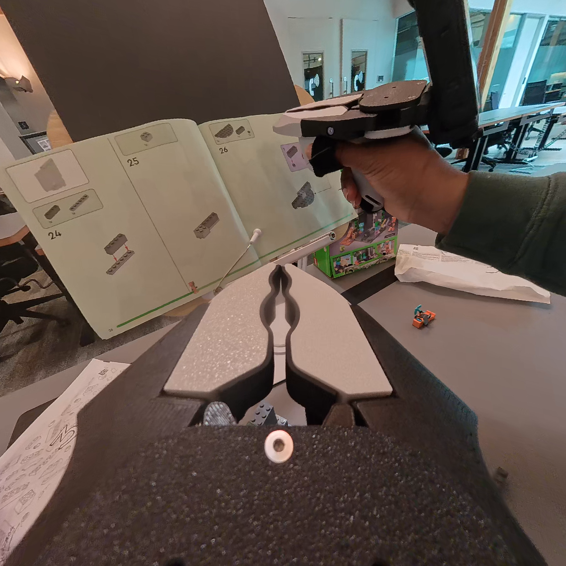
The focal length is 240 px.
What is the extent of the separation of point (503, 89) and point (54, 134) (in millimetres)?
7501

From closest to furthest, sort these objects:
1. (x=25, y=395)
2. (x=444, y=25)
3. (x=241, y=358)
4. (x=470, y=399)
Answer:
(x=241, y=358), (x=444, y=25), (x=470, y=399), (x=25, y=395)

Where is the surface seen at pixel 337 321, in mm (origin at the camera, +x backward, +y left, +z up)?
(-88, -20, -14)

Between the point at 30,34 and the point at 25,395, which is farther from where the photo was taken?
the point at 25,395

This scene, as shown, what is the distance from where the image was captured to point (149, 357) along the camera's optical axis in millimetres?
72

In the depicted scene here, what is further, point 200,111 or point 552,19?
point 552,19

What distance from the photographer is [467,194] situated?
203mm

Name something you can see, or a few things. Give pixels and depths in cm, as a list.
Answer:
- orange minifigure [423, 318]: 40.4 cm
- open instruction booklet [171, 214]: 24.8 cm

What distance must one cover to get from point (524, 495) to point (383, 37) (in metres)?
6.742

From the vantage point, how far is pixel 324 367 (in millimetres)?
70

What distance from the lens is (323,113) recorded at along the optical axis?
0.713 feet

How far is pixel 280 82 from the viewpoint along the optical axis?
0.329 meters

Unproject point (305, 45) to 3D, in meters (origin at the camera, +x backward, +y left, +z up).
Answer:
(-4.014, -0.386, 4.009)

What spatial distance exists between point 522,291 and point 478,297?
0.061 meters

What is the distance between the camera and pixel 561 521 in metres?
0.209

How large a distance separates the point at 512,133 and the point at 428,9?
17.086ft

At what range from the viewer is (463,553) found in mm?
37

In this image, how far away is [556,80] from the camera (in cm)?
453.5
